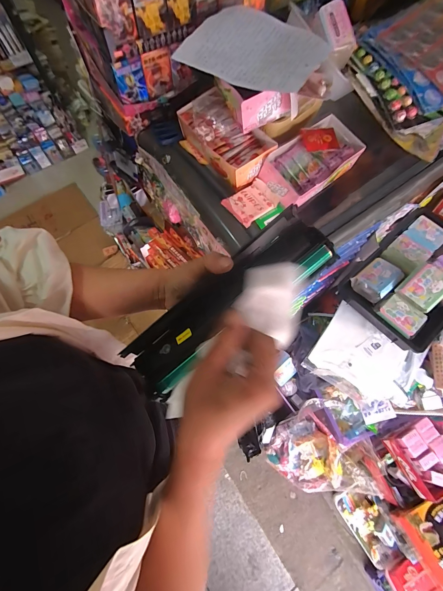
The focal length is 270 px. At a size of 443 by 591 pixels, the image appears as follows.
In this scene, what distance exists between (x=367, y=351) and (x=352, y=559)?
90.4 cm

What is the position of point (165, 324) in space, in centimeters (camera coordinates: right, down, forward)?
(-6.8, 3.5, 32.9)

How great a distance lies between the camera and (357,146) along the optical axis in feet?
2.166

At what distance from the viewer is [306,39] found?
57.5 cm

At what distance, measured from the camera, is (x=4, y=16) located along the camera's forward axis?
1.272 meters

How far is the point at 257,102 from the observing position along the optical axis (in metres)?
0.554

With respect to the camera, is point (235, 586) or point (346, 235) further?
point (235, 586)

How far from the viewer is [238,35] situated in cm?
59.2

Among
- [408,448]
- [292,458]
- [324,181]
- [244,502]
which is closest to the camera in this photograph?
[324,181]

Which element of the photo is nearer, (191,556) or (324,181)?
(191,556)

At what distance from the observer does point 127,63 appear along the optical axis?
0.604 m

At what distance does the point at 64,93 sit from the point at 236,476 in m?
2.406

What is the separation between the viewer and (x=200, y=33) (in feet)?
1.959

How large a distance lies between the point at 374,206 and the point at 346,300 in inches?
11.96

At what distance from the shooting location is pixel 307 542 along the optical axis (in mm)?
1115

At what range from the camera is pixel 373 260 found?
0.864m

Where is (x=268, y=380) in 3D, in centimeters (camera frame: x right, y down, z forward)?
(3.6, 6.6, 21.4)

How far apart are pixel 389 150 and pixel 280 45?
0.560 m

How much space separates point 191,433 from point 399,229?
0.960 m

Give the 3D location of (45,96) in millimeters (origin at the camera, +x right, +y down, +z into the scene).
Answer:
(-998, -1127, 1556)

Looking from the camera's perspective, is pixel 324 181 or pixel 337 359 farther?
pixel 337 359

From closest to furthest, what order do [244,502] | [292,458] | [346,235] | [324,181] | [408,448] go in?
1. [324,181]
2. [346,235]
3. [408,448]
4. [292,458]
5. [244,502]

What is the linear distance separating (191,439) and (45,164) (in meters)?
2.016
